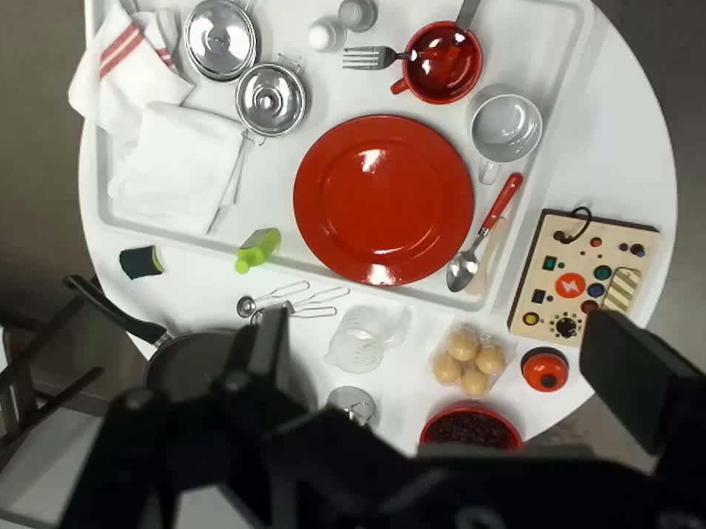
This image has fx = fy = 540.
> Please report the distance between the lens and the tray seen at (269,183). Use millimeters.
807 mm
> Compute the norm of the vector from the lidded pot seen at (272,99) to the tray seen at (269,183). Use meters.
0.134 m
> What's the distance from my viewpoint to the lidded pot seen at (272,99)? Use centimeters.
71.9 cm
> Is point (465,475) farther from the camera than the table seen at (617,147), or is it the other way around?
the table seen at (617,147)
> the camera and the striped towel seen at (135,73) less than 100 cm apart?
yes
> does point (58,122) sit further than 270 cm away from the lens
no
